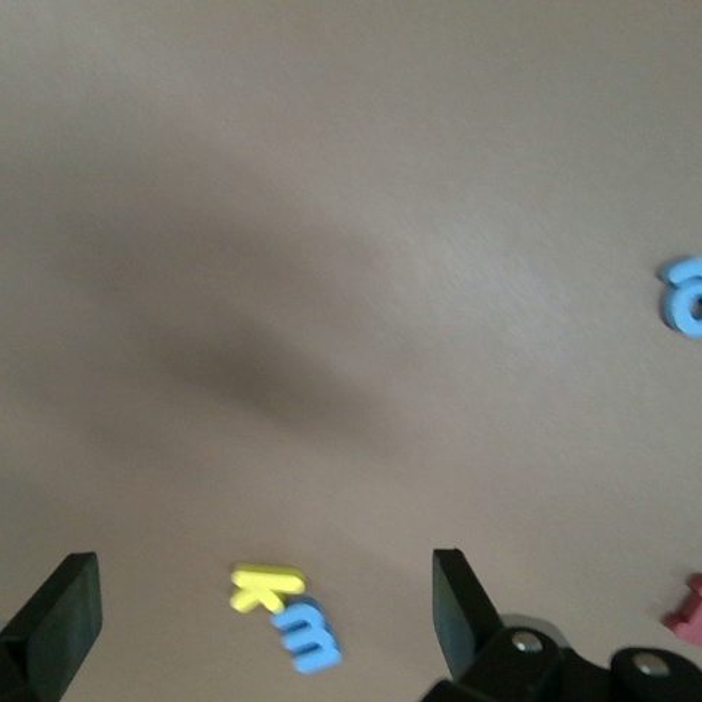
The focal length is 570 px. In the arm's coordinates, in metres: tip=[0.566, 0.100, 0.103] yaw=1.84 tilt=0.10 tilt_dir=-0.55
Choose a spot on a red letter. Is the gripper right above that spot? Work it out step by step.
Red letter: pixel (699, 607)
Spot straight below the gripper: (296, 438)
Offset right in the image ≈ 0.192 m
Offset up in the image ≈ -0.081 m
Image right, in the arm's axes = (cos(yaw), sin(yaw)) = (cos(1.84), sin(1.84)) = (-0.266, 0.964)
Image up, in the arm's axes = (-sin(yaw), cos(yaw)) = (-0.964, -0.266)
Move = offset right × image right + offset up × image up = 0.192 × (-0.266, 0.964) + (-0.081) × (-0.964, -0.266) = (0.027, 0.207) m
Goal = tip + move = (0.566, 0.100) + (0.027, 0.207) = (0.593, 0.307) m
Length of the move = √(0.027² + 0.207²) = 0.209 m
Lined up (within 0.02 m)? 0.209 ≥ 0.02, so no
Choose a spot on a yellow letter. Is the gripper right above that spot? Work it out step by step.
Yellow letter: pixel (265, 587)
Spot straight below the gripper: (296, 438)
Offset right in the image ≈ -0.015 m
Offset up in the image ≈ -0.075 m
Image right, in the arm's axes = (cos(yaw), sin(yaw)) = (cos(1.84), sin(1.84)) = (-0.266, 0.964)
Image up, in the arm's axes = (-sin(yaw), cos(yaw)) = (-0.964, -0.266)
Move = offset right × image right + offset up × image up = -0.015 × (-0.266, 0.964) + (-0.075) × (-0.964, -0.266) = (0.076, 0.005) m
Goal = tip + move = (0.566, 0.100) + (0.076, 0.005) = (0.642, 0.105) m
Length of the move = √(0.076² + 0.005²) = 0.076 m
Lined up (within 0.02 m)? 0.076 ≥ 0.02, so no
